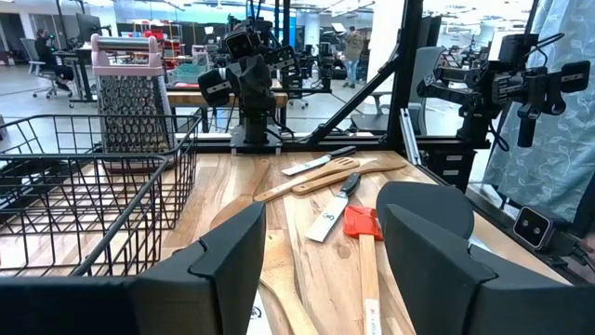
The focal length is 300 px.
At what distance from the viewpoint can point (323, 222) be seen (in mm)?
450

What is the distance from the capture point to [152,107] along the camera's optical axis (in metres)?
0.635

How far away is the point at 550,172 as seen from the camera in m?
1.147

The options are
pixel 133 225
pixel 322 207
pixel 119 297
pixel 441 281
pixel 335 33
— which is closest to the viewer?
pixel 119 297

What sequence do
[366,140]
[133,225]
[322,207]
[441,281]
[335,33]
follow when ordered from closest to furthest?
[441,281] < [133,225] < [322,207] < [366,140] < [335,33]

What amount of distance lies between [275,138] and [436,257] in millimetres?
753

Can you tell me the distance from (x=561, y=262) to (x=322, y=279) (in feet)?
0.988

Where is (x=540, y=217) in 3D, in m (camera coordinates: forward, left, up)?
(0.389, -0.315, -0.061)

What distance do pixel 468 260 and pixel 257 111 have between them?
70.3 centimetres

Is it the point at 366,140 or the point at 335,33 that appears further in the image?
the point at 335,33

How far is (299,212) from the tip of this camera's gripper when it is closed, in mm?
377

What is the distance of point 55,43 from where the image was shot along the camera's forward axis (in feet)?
12.474

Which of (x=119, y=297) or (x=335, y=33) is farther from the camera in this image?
(x=335, y=33)

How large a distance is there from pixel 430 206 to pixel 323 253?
0.171 meters

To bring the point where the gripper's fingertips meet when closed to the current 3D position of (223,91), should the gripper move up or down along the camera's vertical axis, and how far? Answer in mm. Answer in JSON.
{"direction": "up", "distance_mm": 169}

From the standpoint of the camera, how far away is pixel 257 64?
52.9 cm

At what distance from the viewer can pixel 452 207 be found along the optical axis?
16.55 inches

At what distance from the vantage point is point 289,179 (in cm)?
63.6

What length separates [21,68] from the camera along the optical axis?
402.8 cm

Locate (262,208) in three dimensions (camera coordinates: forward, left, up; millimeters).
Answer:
(100, 12, -13)

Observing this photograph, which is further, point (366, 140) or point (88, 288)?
point (366, 140)

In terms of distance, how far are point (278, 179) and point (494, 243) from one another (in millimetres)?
390

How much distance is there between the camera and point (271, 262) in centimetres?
36.2

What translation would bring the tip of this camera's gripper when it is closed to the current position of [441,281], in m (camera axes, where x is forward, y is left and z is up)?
(-0.038, -0.024, -0.007)

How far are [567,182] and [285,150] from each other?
1.071 m

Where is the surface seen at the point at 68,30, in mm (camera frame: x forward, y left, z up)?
(3745, 2909, 1763)

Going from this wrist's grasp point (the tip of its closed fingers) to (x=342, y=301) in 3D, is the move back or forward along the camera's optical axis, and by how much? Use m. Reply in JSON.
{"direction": "forward", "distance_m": 0.202}
